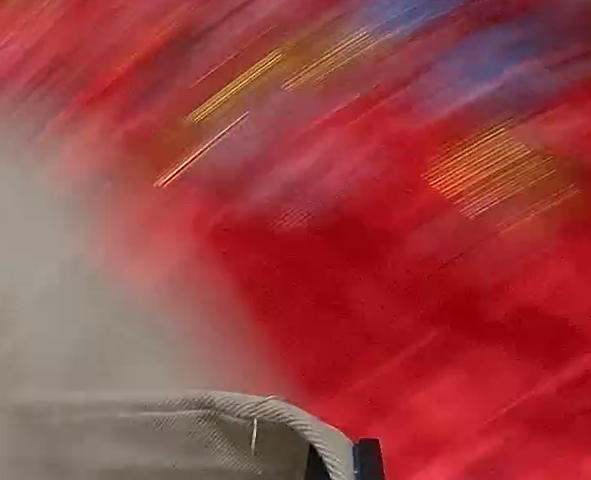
So how far away from us is the spot at pixel (138, 220) in this picture, in centimeters?

approx. 38.5 cm

If I drew a straight line from the spot at pixel (406, 461) to the spot at pixel (186, 15), how long would it be, in centimeters?

approx. 58.6 cm

Say whether the spot at pixel (239, 254) sits closer to the lens than the spot at pixel (406, 461) does.

no

